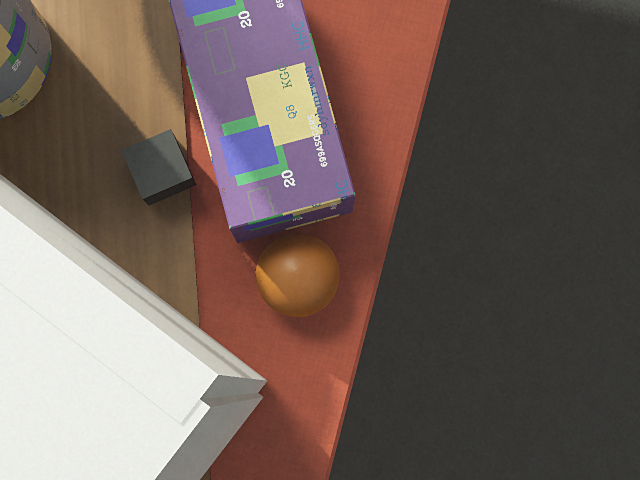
1. For this image, is the ball near x=297, y=275 less than 400 mm away from the camera? (yes/no)
no
2. Give me the range from the camera to the point at x=493, y=161. In mm, please. Just the number.
1655
3. Given the point at x=579, y=178 and the cube near x=158, y=167, return the one closer to the camera.
cube near x=158, y=167
4. Give the 3D distance separating the ball near x=297, y=275 and the cube near x=158, y=167. In mm, please. Just the number.
91
5. Depth estimate for the point at x=151, y=435, please. In mm, please. Just the number.
376
6. Compared to the point at x=215, y=213, how much farther from the lens is the point at x=468, y=225? In mm, please. Just the number.
884
